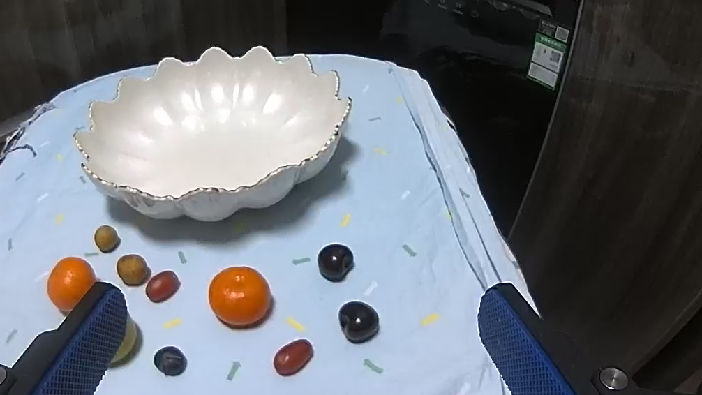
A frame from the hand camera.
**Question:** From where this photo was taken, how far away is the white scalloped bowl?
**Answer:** About 0.497 meters

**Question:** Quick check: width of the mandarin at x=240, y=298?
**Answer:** About 0.045 meters

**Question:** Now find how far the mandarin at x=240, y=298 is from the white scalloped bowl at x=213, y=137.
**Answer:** About 0.249 meters

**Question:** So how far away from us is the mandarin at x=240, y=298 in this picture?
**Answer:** About 0.288 meters

